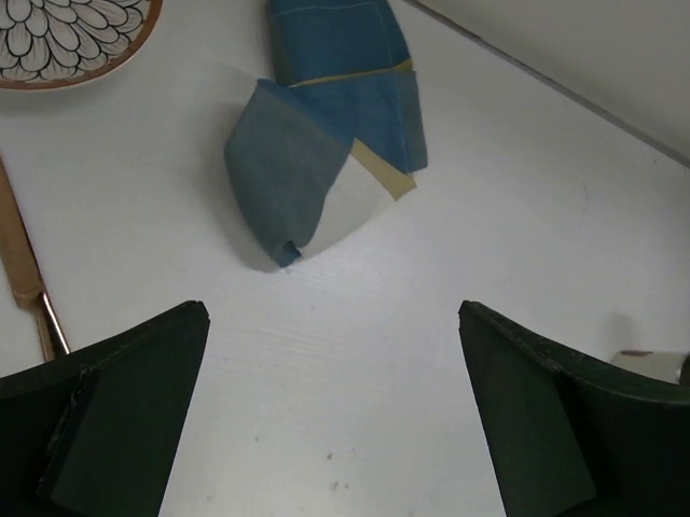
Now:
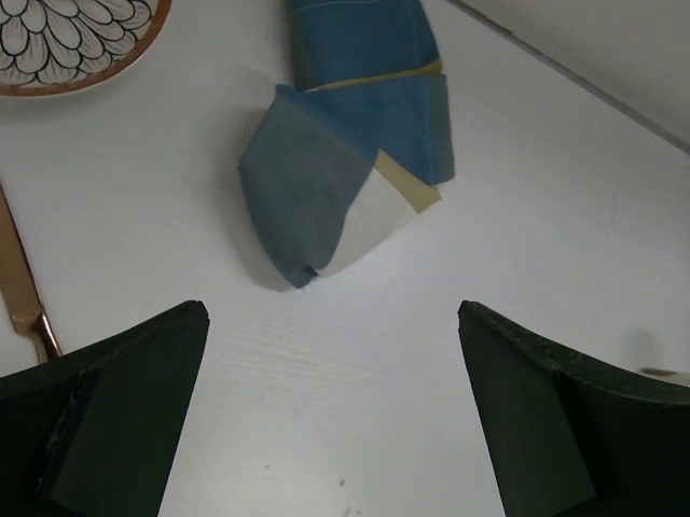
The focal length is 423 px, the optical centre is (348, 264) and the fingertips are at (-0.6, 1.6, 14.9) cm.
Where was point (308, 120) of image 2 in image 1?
[288, 109]
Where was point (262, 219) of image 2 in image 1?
[246, 199]
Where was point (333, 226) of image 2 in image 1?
[313, 208]
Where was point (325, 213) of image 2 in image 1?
[305, 196]
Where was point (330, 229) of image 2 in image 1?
[310, 211]
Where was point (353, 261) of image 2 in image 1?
[333, 243]
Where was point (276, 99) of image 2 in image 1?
[257, 91]
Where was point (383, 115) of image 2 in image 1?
[358, 109]
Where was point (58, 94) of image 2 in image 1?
[59, 87]
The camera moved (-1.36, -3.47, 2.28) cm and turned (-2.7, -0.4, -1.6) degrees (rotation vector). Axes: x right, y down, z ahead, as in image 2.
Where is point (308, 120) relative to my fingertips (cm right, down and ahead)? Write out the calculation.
Same point in image 1: (288, 109)
Lens distortion: small
Corrected for the turn = (288, 109) rotated by (2.7, 0.4, 1.6) degrees = (295, 85)
Disparity in y = 85 − 120 = -35 px
Pixels from centre = 85 − 264 = -179 px
Depth = (focal length × move down − pixels from centre × move ahead) / disparity = (423 × (-3.47) − (-179) × 2.28) / (-35) = (-1467.81 − (-408.12)) / (-35) = -1059.69 / (-35) = 30.3 cm
Right of the camera = (x − centre x) × depth / focal length = (308 − 348) × 30.3 / 423 = -2.9 cm
Down from the camera = (y − centre y) × depth / focal length = (120 − 264) × 30.3 / 423 = -10.3 cm
Offset = (right, down, depth) − fingertips = (-2.9, -10.3, 30.3) − (-0.6, 1.6, 14.9) = (-2.3, -11.9, 15.4) cm
Between the fingers? no
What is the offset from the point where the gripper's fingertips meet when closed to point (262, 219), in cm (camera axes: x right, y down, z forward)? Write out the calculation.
Same point in image 1: (246, 199)
Lens distortion: small
Corrected for the turn = (246, 199) rotated by (2.7, 0.4, 1.6) degrees = (250, 176)
Disparity in y = 176 − 219 = -43 px
Pixels from centre = 176 − 264 = -88 px
Depth = (focal length × move down − pixels from centre × move ahead) / disparity = (423 × (-3.47) − (-88) × 2.28) / (-43) = (-1467.81 − (-200.64)) / (-43) = -1267.17 / (-43) = 29.5 cm
Right of the camera = (x − centre x) × depth / focal length = (262 − 348) × 29.5 / 423 = -6.0 cm
Down from the camera = (y − centre y) × depth / focal length = (219 − 264) × 29.5 / 423 = -3.1 cm
Offset = (right, down, depth) − fingertips = (-6.0, -3.1, 29.5) − (-0.6, 1.6, 14.9) = (-5.4, -4.7, 14.6) cm
Between the fingers? no
